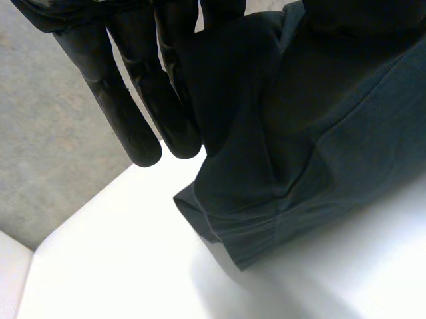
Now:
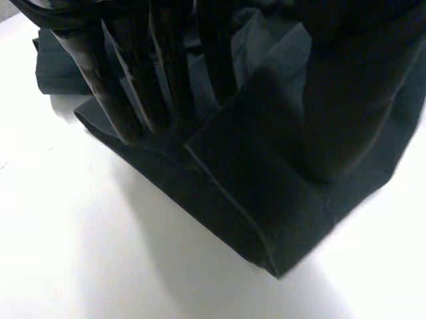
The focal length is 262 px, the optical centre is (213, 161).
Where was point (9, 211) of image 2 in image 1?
out of view
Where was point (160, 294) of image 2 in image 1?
out of view
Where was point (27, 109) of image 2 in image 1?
[184, 280]
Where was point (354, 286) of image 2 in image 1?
out of view
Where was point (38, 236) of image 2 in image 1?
out of view
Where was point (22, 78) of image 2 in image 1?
[165, 237]
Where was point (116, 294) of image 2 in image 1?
out of view
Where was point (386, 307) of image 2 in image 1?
out of view
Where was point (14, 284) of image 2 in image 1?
out of view
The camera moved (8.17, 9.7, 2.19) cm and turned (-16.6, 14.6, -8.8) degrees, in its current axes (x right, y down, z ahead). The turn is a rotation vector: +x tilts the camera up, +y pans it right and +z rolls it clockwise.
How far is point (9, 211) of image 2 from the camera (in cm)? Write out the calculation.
Same point in image 1: out of view, so can't triangulate
Depth by eye ≈ 19.6 cm
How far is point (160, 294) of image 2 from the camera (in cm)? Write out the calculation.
Same point in image 1: out of view, so can't triangulate
Depth by eye ≈ 13.5 cm
